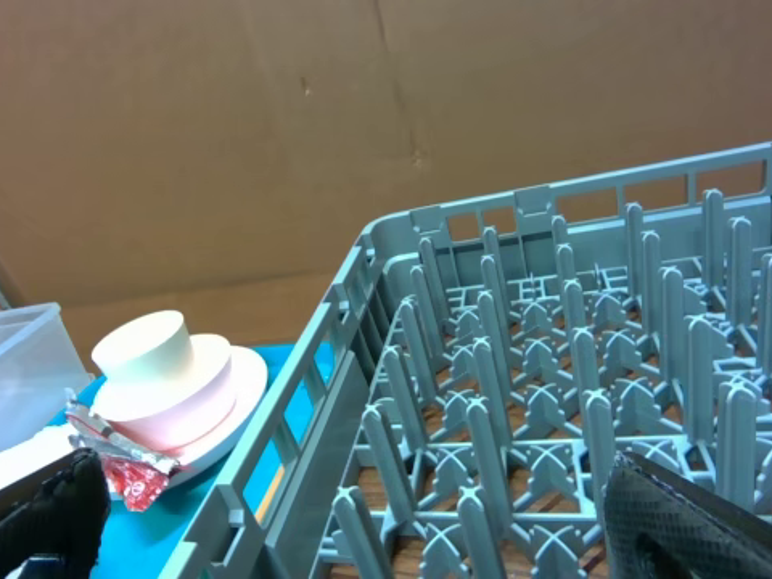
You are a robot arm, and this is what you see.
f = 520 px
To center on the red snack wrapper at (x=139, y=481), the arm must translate left.
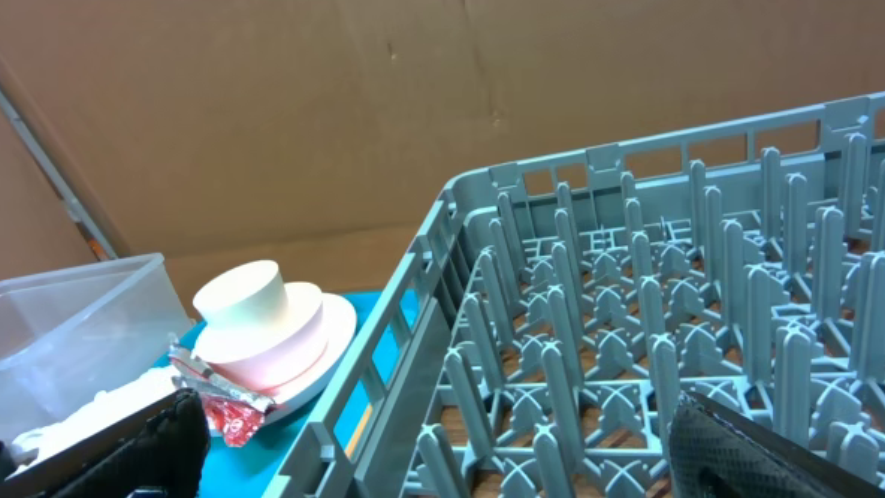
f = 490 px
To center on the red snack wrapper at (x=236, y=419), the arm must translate left.
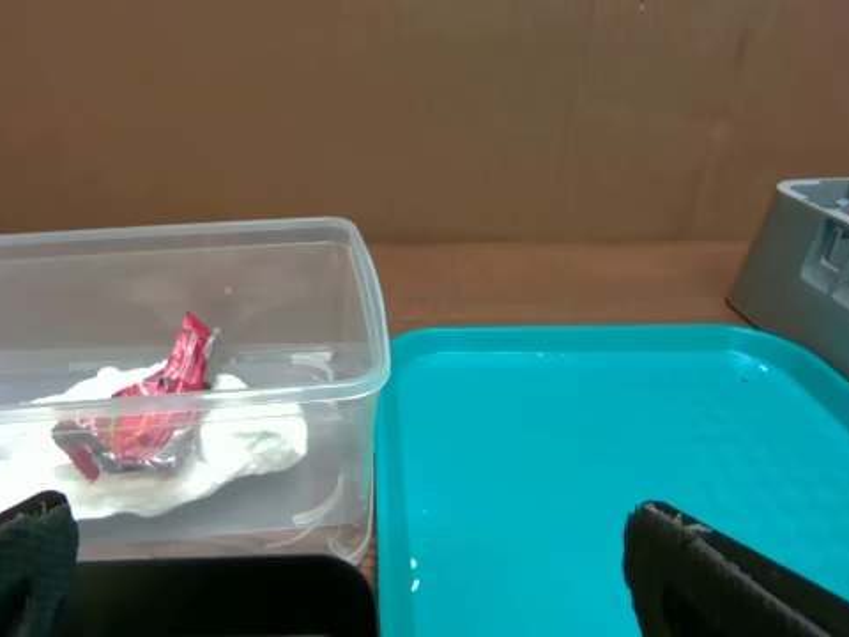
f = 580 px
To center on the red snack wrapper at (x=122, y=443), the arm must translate left.
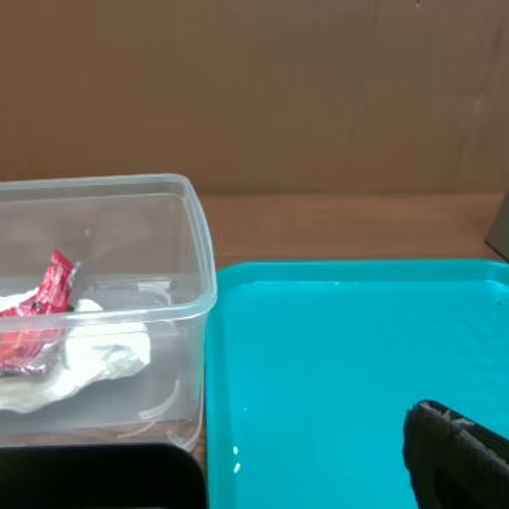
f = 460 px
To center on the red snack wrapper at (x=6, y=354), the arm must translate left.
